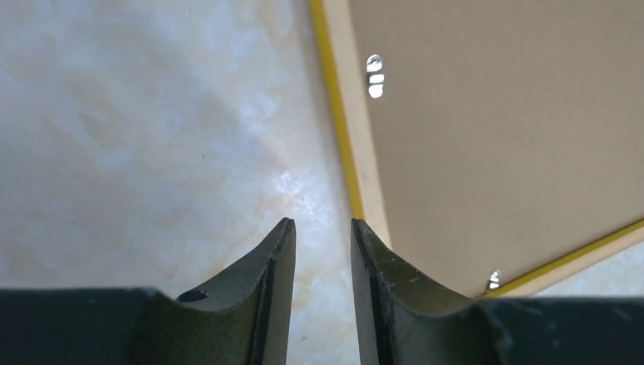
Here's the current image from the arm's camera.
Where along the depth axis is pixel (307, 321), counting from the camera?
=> approximately 24.6cm
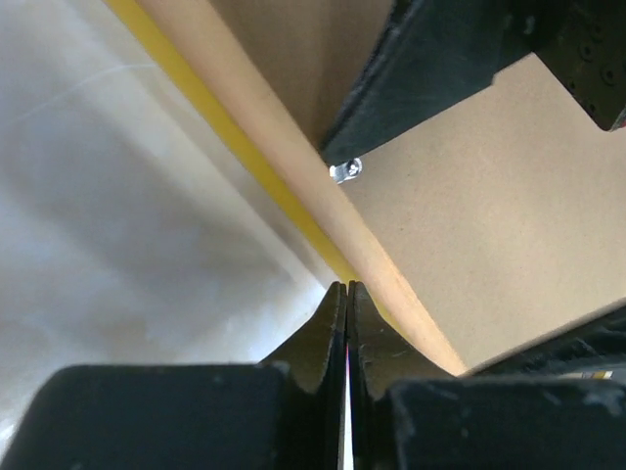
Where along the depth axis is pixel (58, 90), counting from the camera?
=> approximately 10.9cm
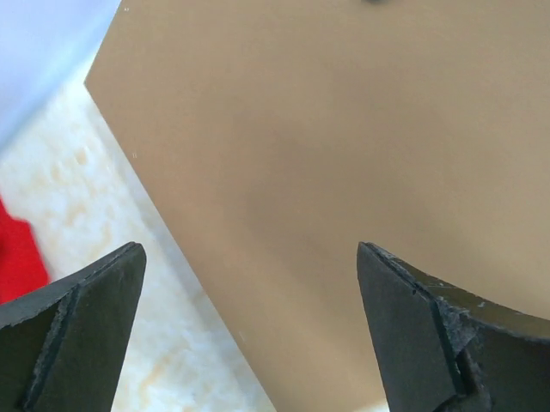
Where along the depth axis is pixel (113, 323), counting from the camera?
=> approximately 11.5cm
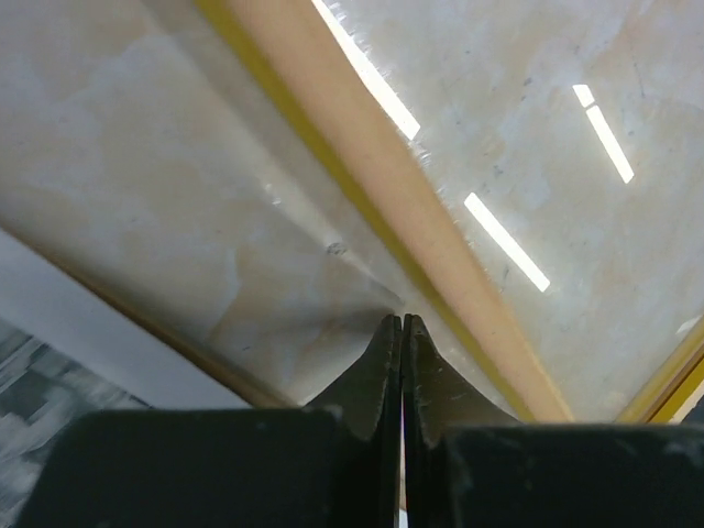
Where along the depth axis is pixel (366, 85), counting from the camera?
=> approximately 11.9cm
